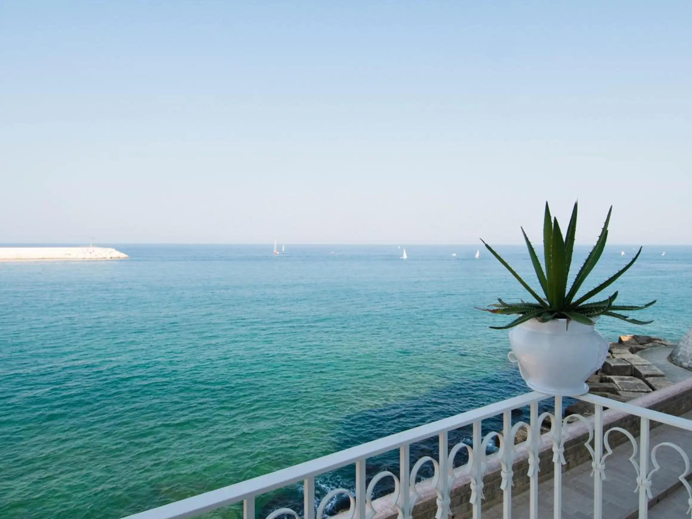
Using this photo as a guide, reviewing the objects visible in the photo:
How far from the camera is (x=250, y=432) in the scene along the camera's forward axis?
1525 cm

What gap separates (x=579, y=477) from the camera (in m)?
5.31

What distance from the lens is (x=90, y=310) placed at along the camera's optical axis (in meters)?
40.6

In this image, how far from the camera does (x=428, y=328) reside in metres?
32.7

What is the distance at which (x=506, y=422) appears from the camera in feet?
7.32

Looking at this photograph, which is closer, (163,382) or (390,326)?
(163,382)

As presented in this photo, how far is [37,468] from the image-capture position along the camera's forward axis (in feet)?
44.6

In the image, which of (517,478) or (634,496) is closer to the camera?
(634,496)

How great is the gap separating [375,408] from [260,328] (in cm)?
1733

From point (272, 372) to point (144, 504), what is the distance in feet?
35.4

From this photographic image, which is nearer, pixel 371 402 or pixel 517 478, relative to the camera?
pixel 517 478

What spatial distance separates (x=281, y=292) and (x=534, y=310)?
52567 millimetres

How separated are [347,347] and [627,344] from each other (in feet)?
54.0

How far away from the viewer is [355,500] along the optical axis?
189cm

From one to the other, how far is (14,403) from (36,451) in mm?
5392

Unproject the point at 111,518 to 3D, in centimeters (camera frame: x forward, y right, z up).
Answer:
(1092, -548, -609)

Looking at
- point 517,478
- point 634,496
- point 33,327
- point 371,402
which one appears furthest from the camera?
point 33,327

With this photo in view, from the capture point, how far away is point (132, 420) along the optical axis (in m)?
16.6

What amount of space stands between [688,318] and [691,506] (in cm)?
4371

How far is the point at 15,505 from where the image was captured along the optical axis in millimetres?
11720

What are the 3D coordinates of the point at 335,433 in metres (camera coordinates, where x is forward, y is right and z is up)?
(14.99, -0.33, -5.81)

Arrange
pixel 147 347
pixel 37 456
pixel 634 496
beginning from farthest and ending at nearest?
pixel 147 347 → pixel 37 456 → pixel 634 496

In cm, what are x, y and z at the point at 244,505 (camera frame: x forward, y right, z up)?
(137, -30, -74)
